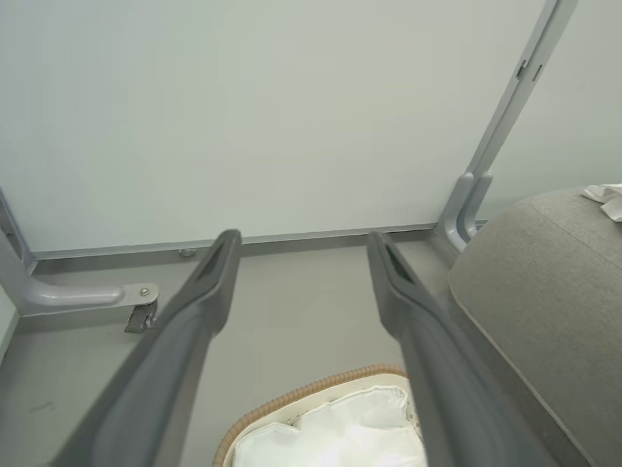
farther object (the surface at (x=188, y=117) | the surface at (x=139, y=214)): The surface at (x=139, y=214).
the surface at (x=406, y=155) depth: 70.1 centimetres.
distance from camera to the surface at (x=21, y=431): 41.8 centimetres.
spatial distance the surface at (x=188, y=117) to the surface at (x=21, y=431): 52.7 centimetres.
